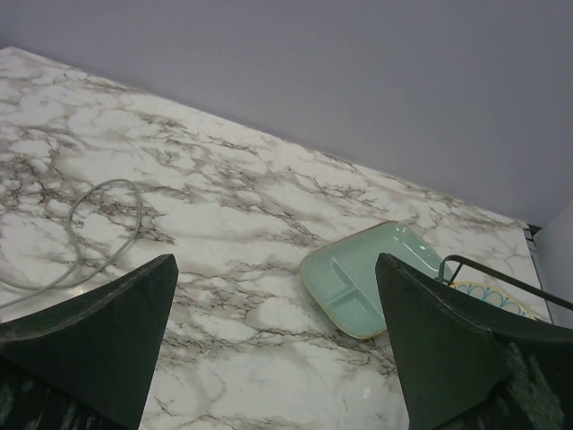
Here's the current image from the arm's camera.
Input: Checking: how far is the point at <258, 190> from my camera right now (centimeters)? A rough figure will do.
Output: Roughly 59 cm.
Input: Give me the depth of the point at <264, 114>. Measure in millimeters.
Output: The camera is 691 mm from the point at <264, 114>.
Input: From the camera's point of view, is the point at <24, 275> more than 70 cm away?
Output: nope
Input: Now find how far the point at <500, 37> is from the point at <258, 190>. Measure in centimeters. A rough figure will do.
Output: Best guess: 43 cm.
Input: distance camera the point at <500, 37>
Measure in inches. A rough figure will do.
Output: Maybe 20 in.
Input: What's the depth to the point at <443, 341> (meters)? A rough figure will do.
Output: I'd estimate 0.09 m.
